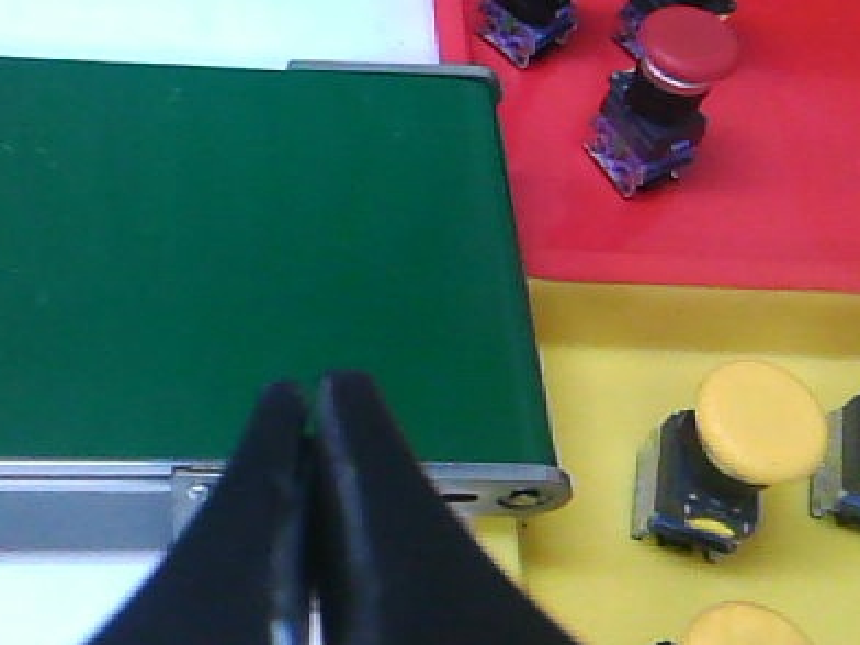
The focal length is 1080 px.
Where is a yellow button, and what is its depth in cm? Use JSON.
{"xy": [762, 424], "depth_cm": 31.0}
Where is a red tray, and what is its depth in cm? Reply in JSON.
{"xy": [854, 170], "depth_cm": 47.3}
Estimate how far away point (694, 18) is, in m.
0.411
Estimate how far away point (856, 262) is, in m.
0.442
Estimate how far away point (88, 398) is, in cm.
30.9
